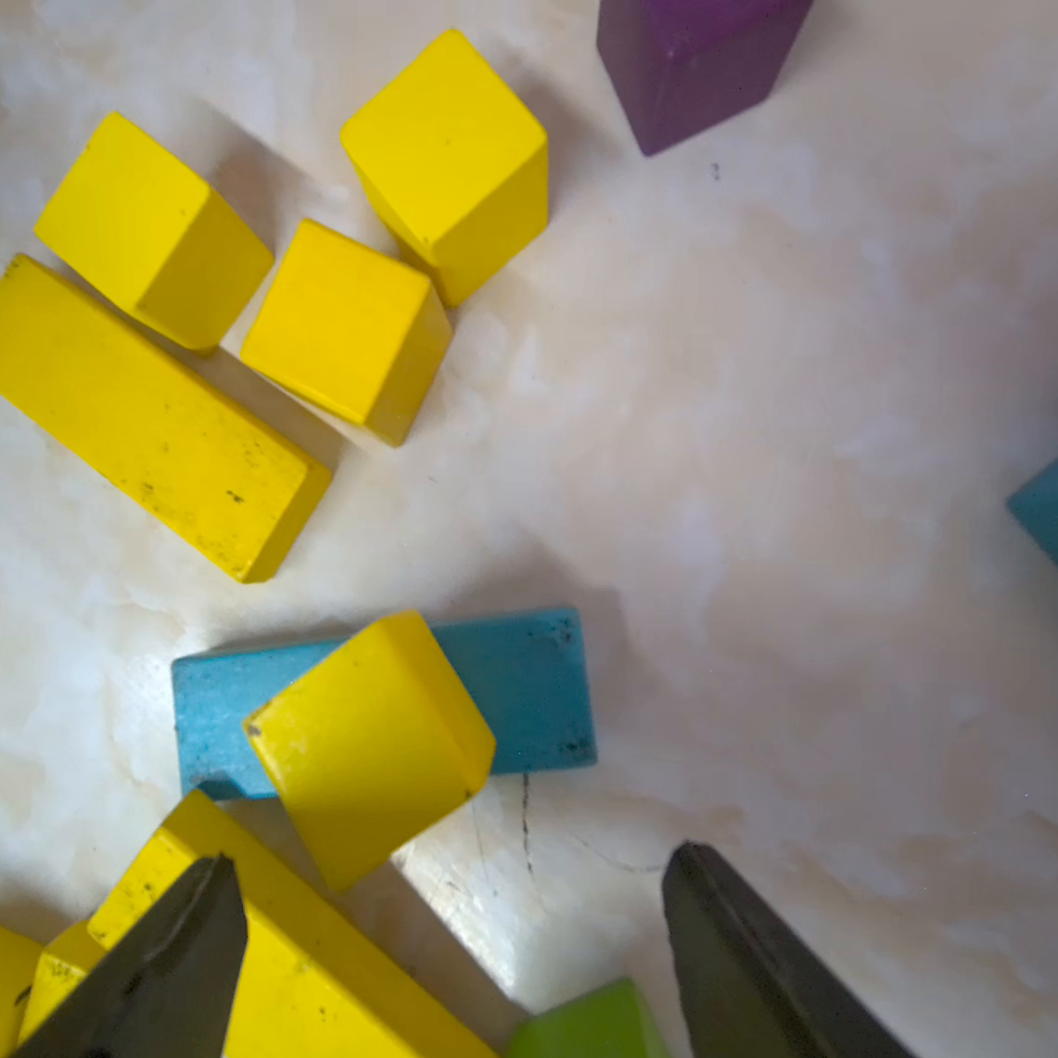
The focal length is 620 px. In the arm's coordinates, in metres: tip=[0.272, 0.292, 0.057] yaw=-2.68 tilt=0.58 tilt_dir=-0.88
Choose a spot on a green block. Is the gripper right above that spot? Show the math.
Green block: at (586, 1051)
Where the gripper would land: (488, 796)
Offset right in the picture ≈ 0.020 m
Offset up in the picture ≈ -0.040 m
Picture right, in the arm's axes = (cos(yaw), sin(yaw)) = (cos(-2.68), sin(-2.68)) = (-0.895, -0.445)
Picture up, in the arm's axes = (-sin(yaw), cos(yaw)) = (0.445, -0.895)
Move = offset right * picture right + offset up * picture up = 0.020 * (-0.895, -0.445) + (-0.040) * (0.445, -0.895) = (-0.036, 0.027) m
Goal = tip + move = (0.272, 0.292) + (-0.036, 0.027) = (0.236, 0.319) m
Length of the move = sqrt((-0.036)^2 + 0.027^2) = 0.045 m
Lined up (within 0.02 m)? 0.045 >= 0.02, so no
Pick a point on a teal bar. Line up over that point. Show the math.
Teal bar: at (531, 676)
Where the gripper would land: (488, 796)
Offset right in the picture ≈ 0.011 m
Offset up in the picture ≈ 0.027 m
Picture right, in the arm's axes = (cos(yaw), sin(yaw)) = (cos(-2.68), sin(-2.68)) = (-0.895, -0.445)
Picture up, in the arm's axes = (-sin(yaw), cos(yaw)) = (0.445, -0.895)
Move = offset right * picture right + offset up * picture up = 0.011 * (-0.895, -0.445) + 0.027 * (0.445, -0.895) = (0.002, -0.029) m
Goal = tip + move = (0.272, 0.292) + (0.002, -0.029) = (0.274, 0.263) m
Length of the move = sqrt(0.002^2 + (-0.029)^2) = 0.029 m
Lined up before moving (within 0.02 m)? 0.029 >= 0.02, so no
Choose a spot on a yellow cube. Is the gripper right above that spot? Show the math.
Yellow cube: at (369, 730)
Where the gripper would land: (488, 796)
Offset right in the picture ≈ -0.015 m
Offset up in the picture ≈ 0.022 m
Picture right, in the arm's axes = (cos(yaw), sin(yaw)) = (cos(-2.68), sin(-2.68)) = (-0.895, -0.445)
Picture up, in the arm's axes = (-sin(yaw), cos(yaw)) = (0.445, -0.895)
Move = offset right * picture right + offset up * picture up = -0.015 * (-0.895, -0.445) + 0.022 * (0.445, -0.895) = (0.023, -0.013) m
Goal = tip + move = (0.272, 0.292) + (0.023, -0.013) = (0.295, 0.279) m
Length of the move = sqrt(0.023^2 + (-0.013)^2) = 0.026 m
Lined up (within 0.02 m)? 0.026 >= 0.02, so no
